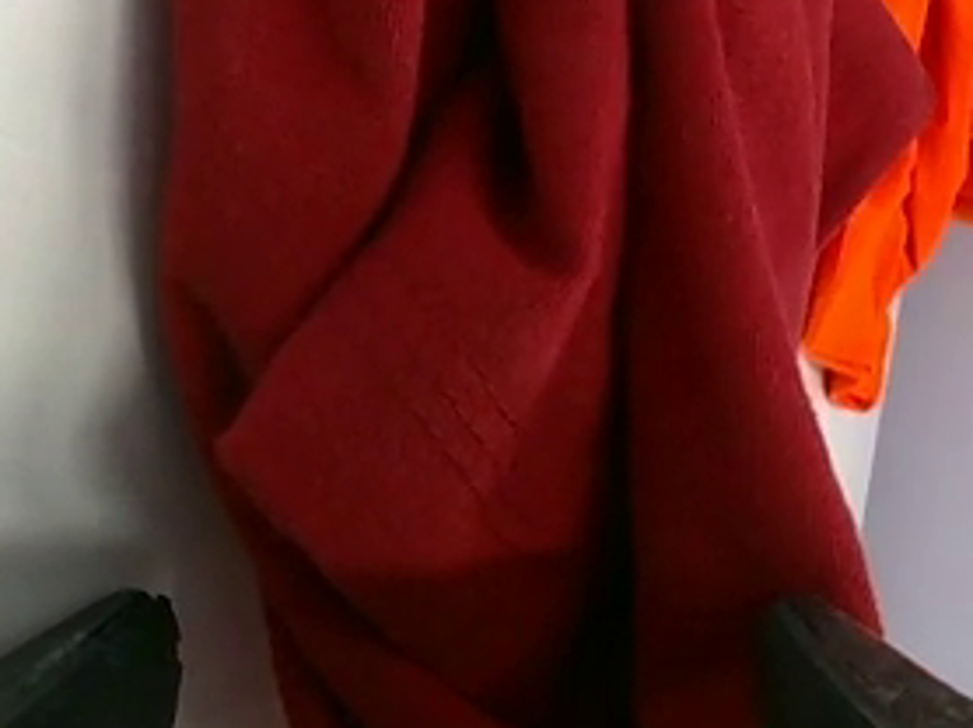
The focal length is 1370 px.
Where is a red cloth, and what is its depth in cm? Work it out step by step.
Position in the image: (544, 68)
Opposite edges: (187, 406), (806, 406)
Size in the image = 806 - 187 = 619 px
Physical size ~ 6.6 cm
Distance from the camera = focal length * physical size / size in the image = 1370 * 6.6 / 619 = 14.6 cm
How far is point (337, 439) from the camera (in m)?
0.136
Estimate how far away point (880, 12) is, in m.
0.309
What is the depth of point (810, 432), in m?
0.148
